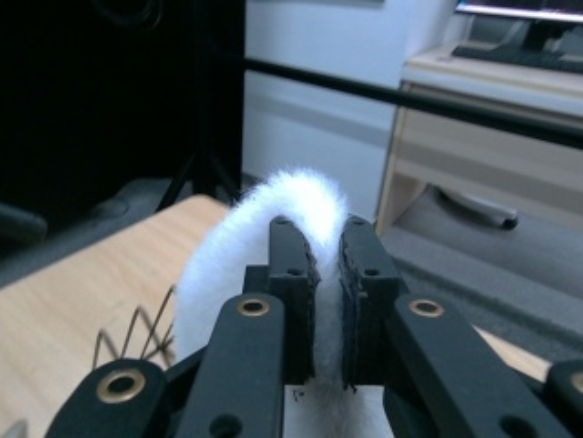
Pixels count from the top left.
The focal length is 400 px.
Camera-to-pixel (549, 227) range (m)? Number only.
1.84
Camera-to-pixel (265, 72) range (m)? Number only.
1.31
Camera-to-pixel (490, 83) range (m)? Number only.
1.18
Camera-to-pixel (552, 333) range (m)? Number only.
1.32
